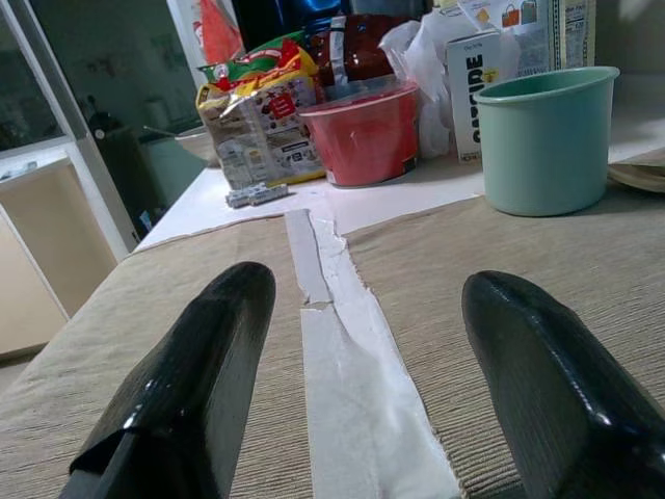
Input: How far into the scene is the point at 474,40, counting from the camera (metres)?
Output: Maybe 0.349 metres.
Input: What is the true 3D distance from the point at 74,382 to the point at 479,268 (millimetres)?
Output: Roughly 227 millimetres in a straight line.
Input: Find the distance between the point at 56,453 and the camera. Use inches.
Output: That's 6.8 inches.
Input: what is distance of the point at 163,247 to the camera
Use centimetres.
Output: Around 39.0 centimetres.
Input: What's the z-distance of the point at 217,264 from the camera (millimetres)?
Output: 324 millimetres from the camera.
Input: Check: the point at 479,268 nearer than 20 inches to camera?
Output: Yes.
